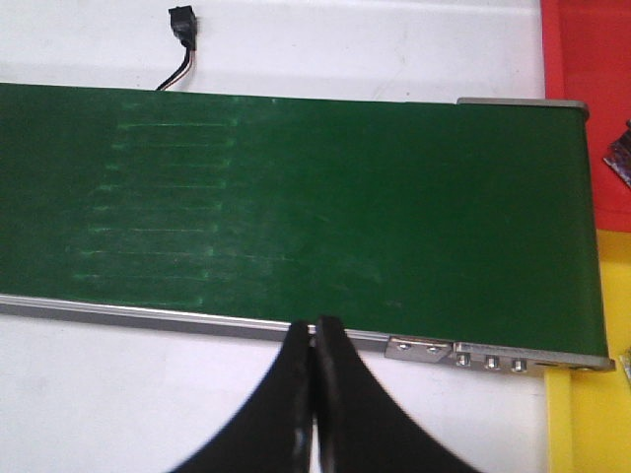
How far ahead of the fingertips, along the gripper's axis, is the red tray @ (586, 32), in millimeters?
Around 340 mm
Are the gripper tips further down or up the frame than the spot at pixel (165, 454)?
Up
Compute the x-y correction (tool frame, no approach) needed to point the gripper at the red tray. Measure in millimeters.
222 mm to the right, 78 mm up
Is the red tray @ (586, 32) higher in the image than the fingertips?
Yes
